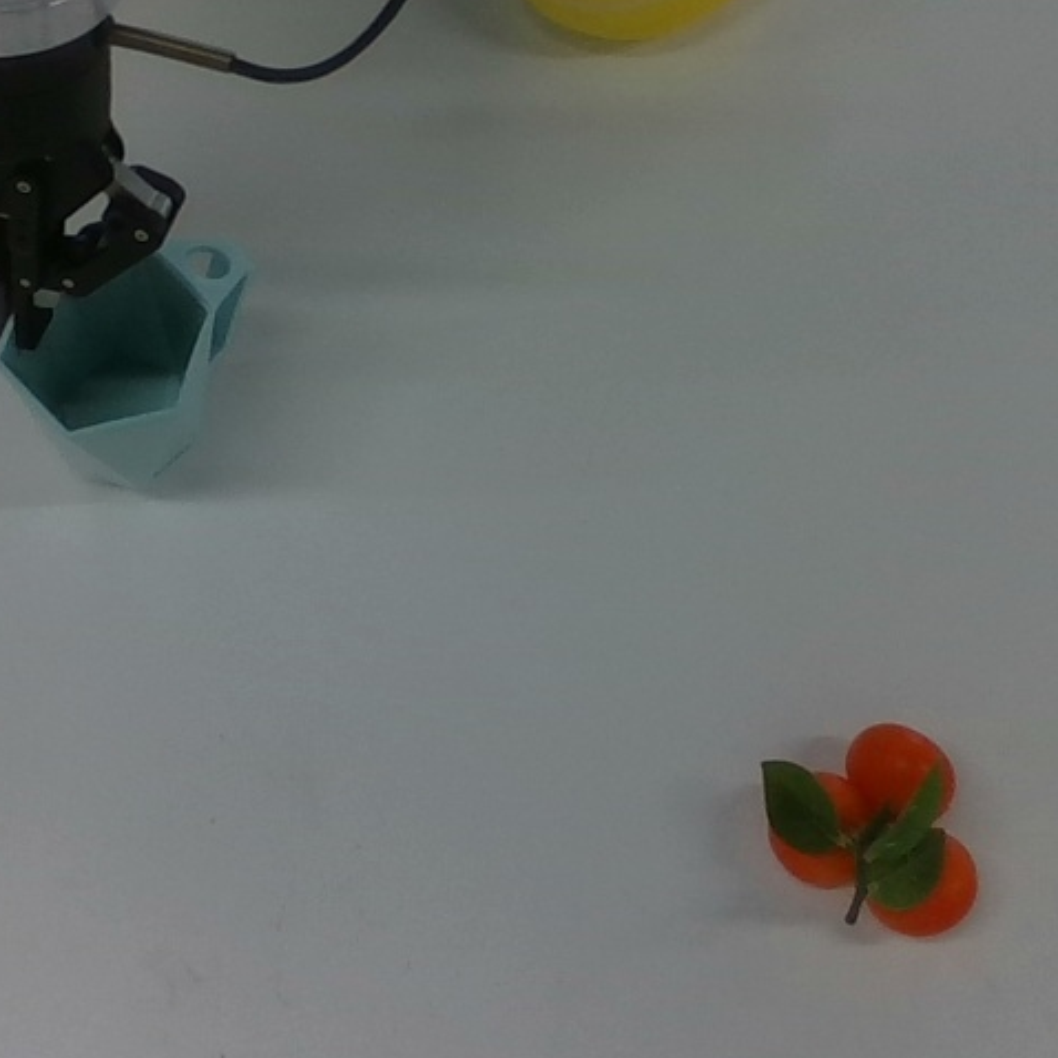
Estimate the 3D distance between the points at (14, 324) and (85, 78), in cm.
15.6
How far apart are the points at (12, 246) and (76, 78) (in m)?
0.096
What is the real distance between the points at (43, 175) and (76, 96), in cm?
5.0
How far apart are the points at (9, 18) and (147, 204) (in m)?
0.116
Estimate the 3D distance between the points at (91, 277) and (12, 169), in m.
0.055
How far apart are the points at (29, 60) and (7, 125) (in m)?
0.026
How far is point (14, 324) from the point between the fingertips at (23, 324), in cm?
0.7
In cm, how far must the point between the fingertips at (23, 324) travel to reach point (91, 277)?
6.8
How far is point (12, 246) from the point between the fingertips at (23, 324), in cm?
6.9
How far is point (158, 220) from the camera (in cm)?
71.4
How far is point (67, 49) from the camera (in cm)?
64.9
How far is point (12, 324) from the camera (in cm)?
78.7
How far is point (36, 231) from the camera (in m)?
0.720
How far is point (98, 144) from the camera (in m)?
0.694
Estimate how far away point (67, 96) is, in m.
0.661
